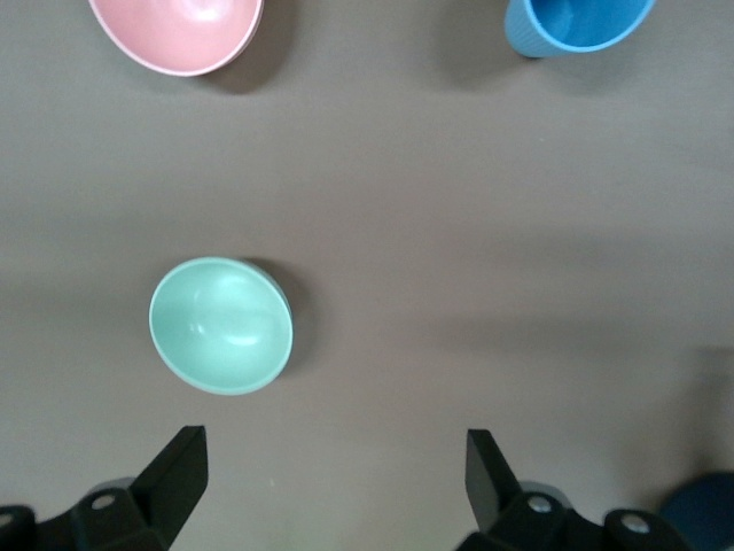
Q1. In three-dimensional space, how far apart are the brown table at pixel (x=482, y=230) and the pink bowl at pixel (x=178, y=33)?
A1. The distance is about 318 millimeters.

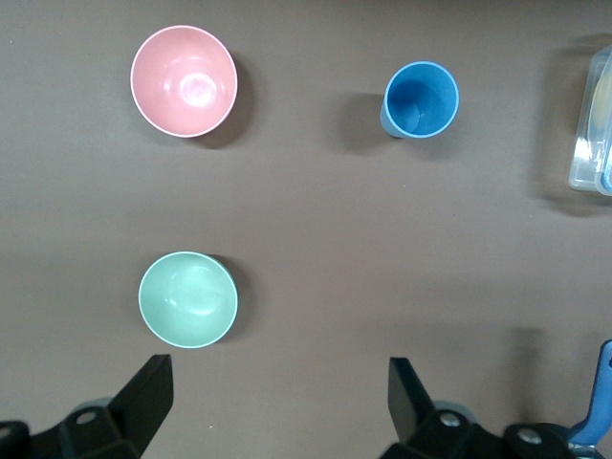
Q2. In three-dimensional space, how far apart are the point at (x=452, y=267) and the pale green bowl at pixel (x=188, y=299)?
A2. The distance is about 391 millimeters.

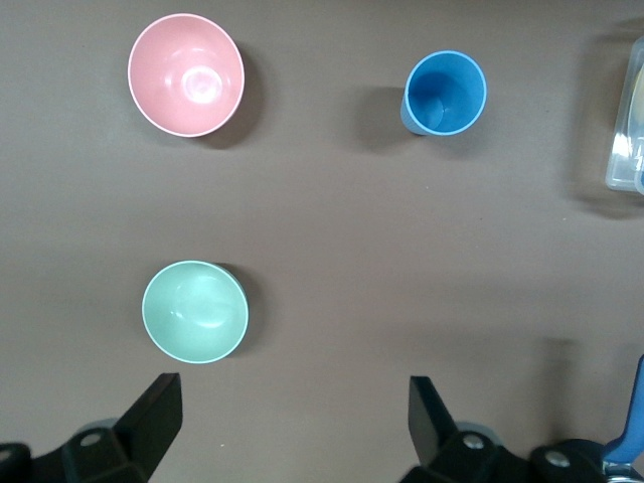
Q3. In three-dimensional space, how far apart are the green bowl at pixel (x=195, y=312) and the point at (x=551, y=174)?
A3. The distance is about 512 millimeters.

